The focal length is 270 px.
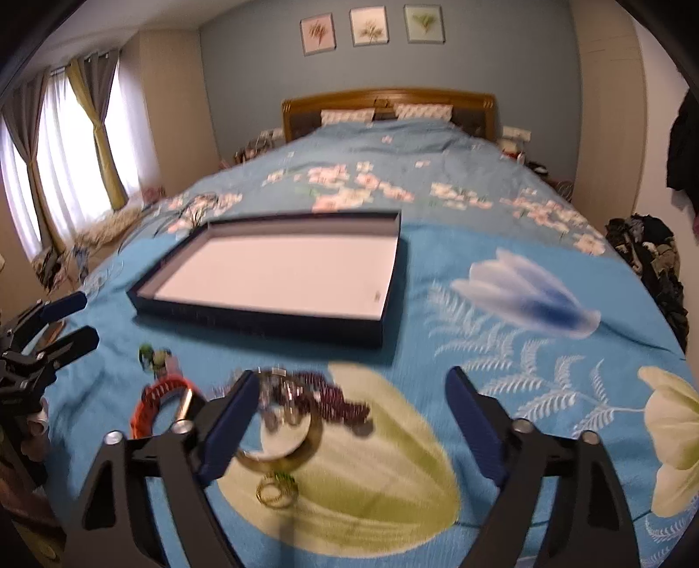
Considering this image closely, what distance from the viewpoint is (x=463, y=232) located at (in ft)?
1.001

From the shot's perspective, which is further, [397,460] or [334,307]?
[334,307]

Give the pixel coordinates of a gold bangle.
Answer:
[284, 437]

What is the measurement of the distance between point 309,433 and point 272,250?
0.237 meters

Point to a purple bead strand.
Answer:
[332,398]

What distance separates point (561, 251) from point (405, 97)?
2.041 metres

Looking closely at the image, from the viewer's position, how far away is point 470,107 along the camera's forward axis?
1499 millimetres

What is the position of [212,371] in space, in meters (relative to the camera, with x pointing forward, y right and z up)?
(0.185, -0.108, -0.054)

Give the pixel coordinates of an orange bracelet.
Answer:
(151,404)

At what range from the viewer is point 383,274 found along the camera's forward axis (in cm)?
25.9

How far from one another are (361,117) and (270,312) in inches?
82.19

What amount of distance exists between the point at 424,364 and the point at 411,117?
201.2 cm

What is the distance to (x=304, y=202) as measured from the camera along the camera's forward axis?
22.56 inches

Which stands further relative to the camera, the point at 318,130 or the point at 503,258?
the point at 318,130

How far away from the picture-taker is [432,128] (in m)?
1.472

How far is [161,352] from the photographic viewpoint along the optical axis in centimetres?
19.0

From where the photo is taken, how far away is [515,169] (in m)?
0.925

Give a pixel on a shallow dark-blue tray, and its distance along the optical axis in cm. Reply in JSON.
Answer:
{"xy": [271, 321], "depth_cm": 19.5}

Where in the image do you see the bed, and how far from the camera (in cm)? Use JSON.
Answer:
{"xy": [503, 385], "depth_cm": 15.3}

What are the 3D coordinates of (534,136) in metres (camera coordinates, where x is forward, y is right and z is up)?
(1.517, 1.523, 1.382)

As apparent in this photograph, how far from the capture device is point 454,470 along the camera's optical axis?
0.117 meters

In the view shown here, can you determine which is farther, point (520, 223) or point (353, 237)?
point (520, 223)
